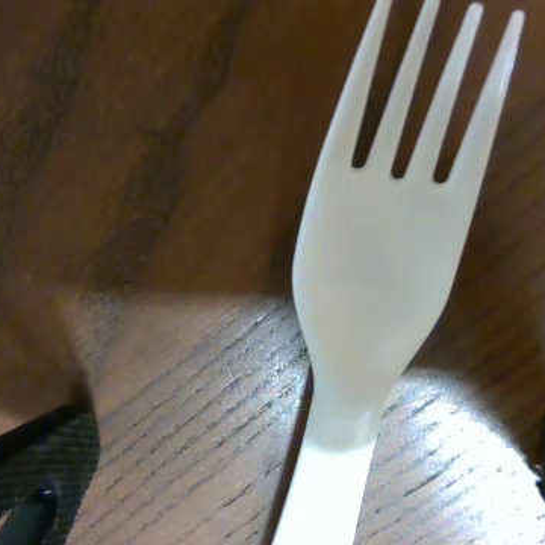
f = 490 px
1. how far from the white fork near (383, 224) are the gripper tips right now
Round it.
5 centimeters
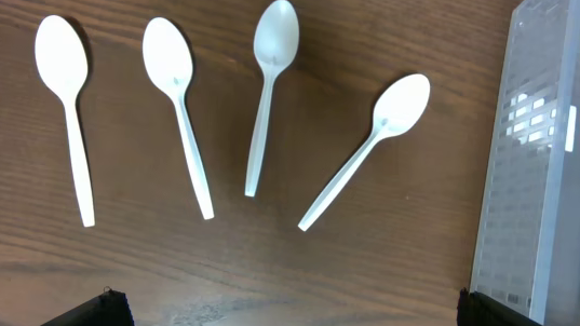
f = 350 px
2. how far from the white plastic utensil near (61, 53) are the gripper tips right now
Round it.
30 centimeters
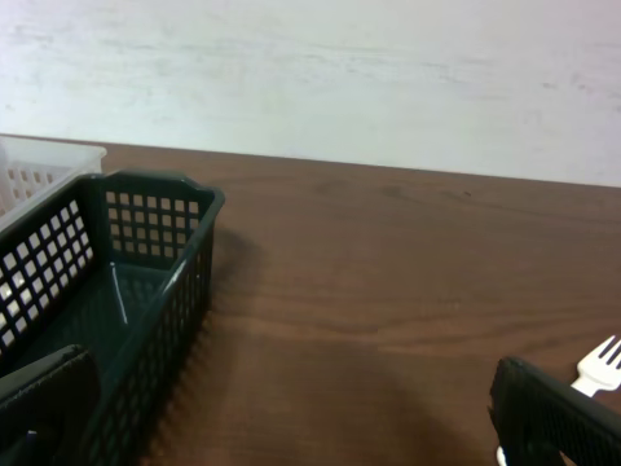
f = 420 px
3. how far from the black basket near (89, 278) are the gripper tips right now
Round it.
32 centimeters
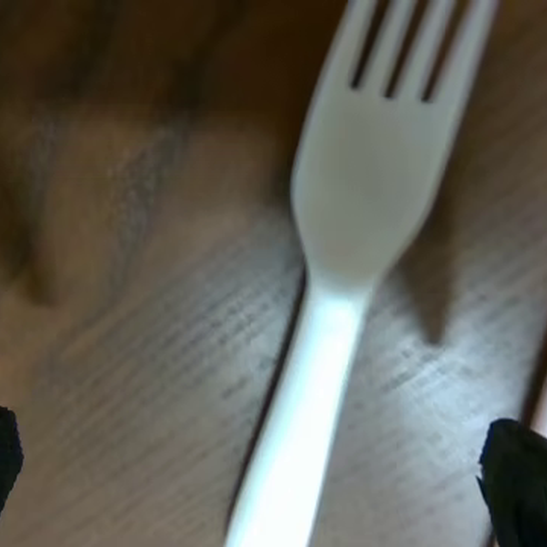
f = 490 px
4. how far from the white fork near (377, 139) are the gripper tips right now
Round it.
6 centimeters
